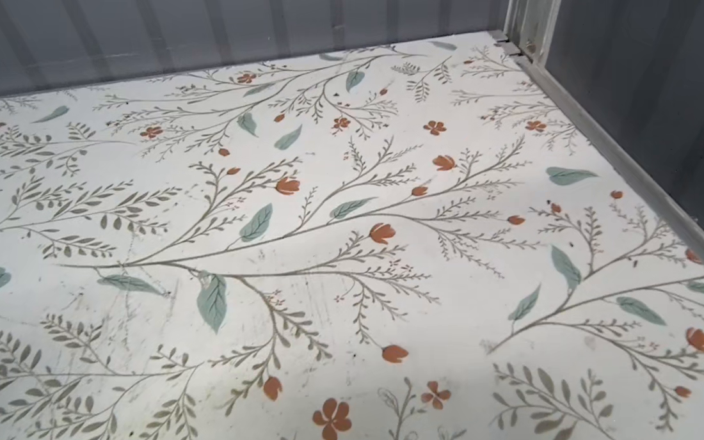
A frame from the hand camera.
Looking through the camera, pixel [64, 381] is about 20 cm away.
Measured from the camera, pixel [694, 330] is 19 cm away.
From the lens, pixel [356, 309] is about 22 cm away.
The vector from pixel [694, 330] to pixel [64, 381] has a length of 30 cm.
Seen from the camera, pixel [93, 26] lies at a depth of 41 cm.
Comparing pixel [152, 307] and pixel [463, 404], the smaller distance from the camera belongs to pixel [463, 404].
